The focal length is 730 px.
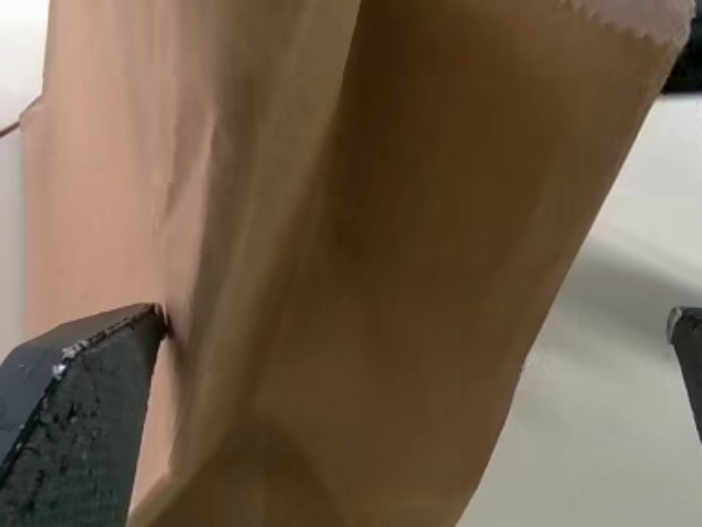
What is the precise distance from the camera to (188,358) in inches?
3.81

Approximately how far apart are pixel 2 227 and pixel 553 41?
8.21 inches

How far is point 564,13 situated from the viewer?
81mm

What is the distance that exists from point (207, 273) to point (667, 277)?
329 millimetres

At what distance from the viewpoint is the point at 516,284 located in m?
0.111

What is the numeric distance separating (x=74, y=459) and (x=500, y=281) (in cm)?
6.7

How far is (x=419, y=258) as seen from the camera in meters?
0.113

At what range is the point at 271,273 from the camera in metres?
0.095

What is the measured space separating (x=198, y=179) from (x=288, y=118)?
0.045 feet

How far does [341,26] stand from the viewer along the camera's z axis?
76 millimetres

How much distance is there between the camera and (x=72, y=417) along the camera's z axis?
0.230 feet

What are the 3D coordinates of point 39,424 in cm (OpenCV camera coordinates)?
(-2.8, 1.5, 6.4)

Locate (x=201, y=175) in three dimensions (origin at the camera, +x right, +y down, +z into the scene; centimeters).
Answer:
(-1.7, -1.0, 8.4)

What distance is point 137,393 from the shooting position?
0.282 feet

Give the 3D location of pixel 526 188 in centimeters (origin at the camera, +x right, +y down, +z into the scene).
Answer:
(2.4, -1.0, 10.2)

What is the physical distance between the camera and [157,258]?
3.90 inches
